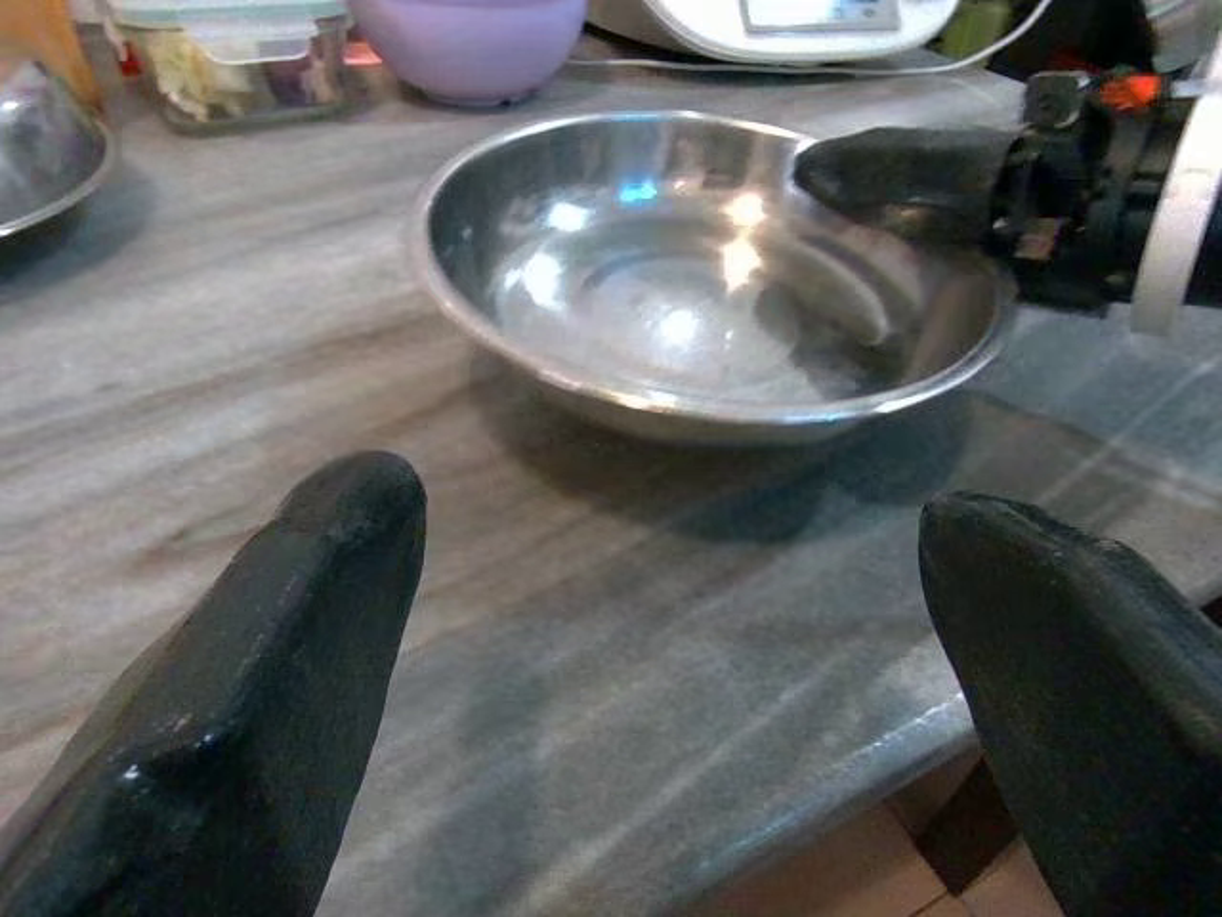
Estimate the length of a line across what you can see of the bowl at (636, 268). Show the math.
Actual size ≈ 14.4 cm
Opposite edges: (412, 228), (1004, 335)
Apparent size = √((1004 − 412)² + (335 − 228)²) = 602 px
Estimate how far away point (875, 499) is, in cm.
19.9
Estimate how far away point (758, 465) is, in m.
0.205
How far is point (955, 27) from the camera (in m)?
0.555
